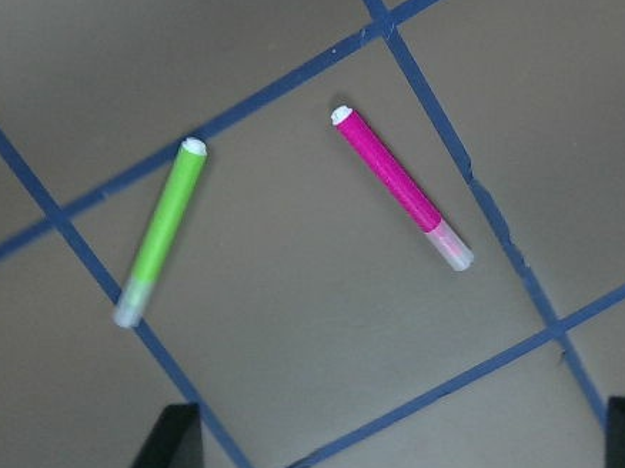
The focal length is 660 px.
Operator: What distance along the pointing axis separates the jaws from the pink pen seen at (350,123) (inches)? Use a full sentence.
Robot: Only counting the approach direction, the pink pen seen at (350,123) is forward of the fingertip plane by 9.7 in.
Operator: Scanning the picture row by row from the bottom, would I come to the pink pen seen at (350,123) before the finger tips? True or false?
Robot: False.
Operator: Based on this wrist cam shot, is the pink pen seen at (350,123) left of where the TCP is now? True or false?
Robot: true
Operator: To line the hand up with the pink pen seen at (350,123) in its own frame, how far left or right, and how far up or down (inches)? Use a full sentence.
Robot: To center the pink pen seen at (350,123) on the tool axis, the gripper moves 0.5 in to the left and 2.5 in up.
